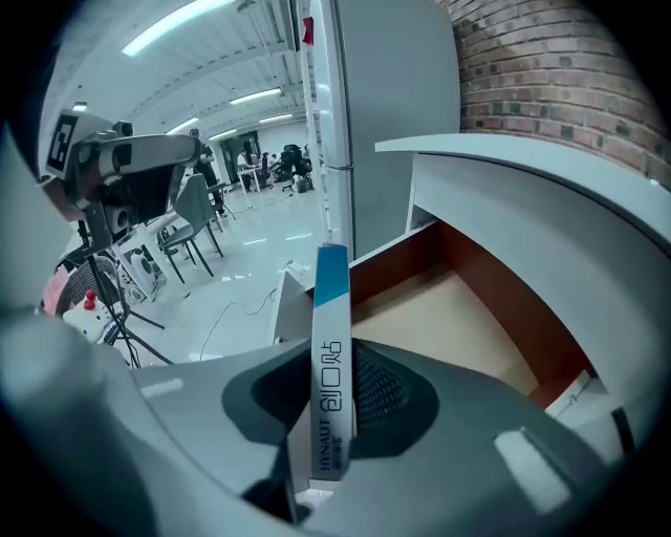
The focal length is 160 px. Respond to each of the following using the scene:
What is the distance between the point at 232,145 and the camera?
3.473 meters

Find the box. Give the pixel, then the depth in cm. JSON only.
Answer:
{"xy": [328, 303], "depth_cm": 9.7}

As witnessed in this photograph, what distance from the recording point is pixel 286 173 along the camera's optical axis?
3626mm

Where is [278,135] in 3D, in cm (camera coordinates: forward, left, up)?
(363.9, 168.1, 360.4)

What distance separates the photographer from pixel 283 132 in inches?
142.16

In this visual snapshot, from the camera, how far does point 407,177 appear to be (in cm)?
55.7

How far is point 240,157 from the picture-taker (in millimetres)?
3602

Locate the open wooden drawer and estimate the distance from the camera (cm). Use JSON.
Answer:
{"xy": [461, 314], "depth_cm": 20.6}

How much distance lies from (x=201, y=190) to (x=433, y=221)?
1.526 metres

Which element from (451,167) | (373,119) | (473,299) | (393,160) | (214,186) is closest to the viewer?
(451,167)

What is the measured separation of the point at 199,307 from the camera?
0.900m

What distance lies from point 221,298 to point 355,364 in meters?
1.238

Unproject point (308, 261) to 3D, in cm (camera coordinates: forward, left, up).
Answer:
(124.5, 22.9, 0.9)

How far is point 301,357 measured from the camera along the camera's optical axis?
0.258 feet

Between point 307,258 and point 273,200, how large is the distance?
2475 mm

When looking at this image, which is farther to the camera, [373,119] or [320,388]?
[373,119]

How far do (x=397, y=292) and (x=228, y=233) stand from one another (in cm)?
237.6

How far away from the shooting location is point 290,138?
374.3cm

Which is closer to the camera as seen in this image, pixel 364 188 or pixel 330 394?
pixel 330 394
